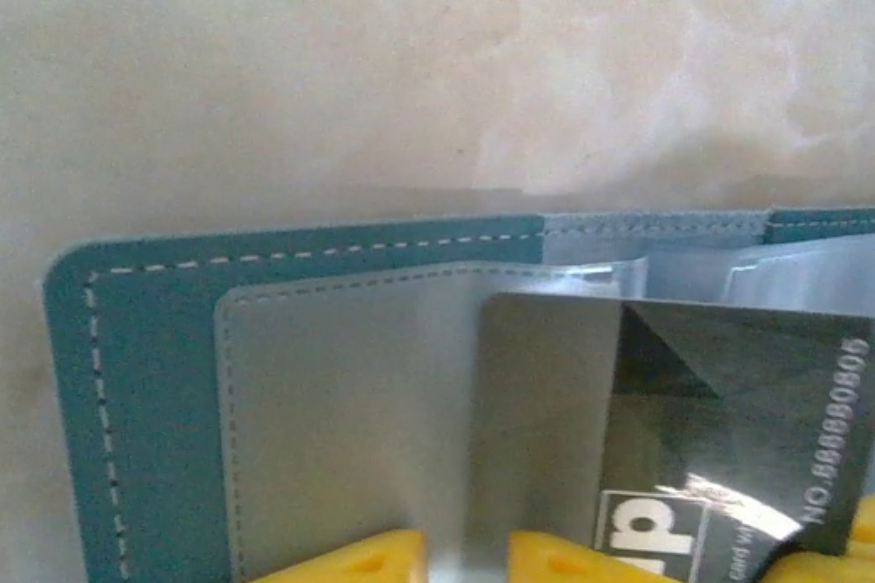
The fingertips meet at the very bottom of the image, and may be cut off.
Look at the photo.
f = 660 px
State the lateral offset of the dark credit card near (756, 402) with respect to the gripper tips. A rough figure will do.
The left/right displacement of the dark credit card near (756, 402) relative to the tool tip is 38 mm to the right.

